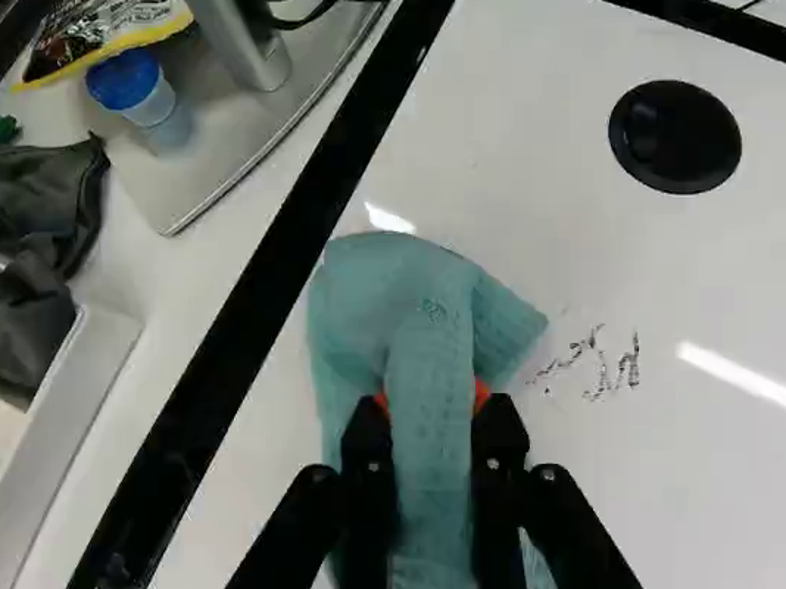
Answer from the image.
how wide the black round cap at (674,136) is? That'd be about 9.1 cm.
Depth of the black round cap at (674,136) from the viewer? Depth: 23.5 cm.
